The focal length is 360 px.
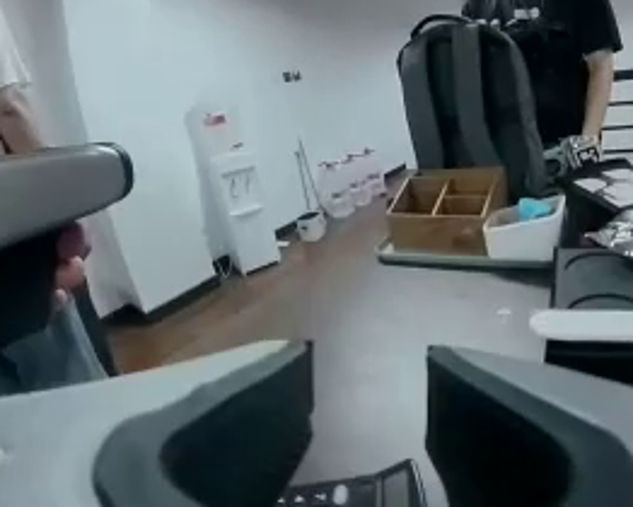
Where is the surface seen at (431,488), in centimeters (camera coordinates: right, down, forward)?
(8.9, 20.3, 28.4)

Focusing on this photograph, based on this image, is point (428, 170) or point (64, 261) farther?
point (428, 170)

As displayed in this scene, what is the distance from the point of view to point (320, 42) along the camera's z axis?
117.15 inches

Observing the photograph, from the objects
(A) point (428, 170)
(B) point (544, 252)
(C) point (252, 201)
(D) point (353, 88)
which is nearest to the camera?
(B) point (544, 252)

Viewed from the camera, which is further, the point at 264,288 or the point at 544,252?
the point at 264,288

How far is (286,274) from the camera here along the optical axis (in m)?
2.548

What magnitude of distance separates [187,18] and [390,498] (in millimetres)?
2760

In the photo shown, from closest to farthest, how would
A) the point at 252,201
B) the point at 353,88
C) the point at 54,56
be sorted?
1. the point at 54,56
2. the point at 252,201
3. the point at 353,88

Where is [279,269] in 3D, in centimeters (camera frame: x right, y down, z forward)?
(-26.6, 11.4, 263.2)

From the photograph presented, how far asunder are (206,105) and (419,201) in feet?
6.850

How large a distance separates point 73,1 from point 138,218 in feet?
4.100

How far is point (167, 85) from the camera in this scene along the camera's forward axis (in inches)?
86.18

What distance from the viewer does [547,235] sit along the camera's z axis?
1.550ft

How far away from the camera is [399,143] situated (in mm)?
4074

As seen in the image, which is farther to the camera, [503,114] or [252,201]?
[252,201]

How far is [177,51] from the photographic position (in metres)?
2.165

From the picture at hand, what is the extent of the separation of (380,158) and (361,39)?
1318mm

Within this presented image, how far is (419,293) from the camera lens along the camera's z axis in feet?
1.839

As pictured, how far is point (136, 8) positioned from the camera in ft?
5.574

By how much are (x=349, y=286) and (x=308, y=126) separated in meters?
2.725

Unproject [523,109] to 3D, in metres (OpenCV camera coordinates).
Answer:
(0.397, -0.265, 0.588)

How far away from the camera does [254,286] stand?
2.486m

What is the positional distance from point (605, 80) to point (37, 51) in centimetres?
259.9
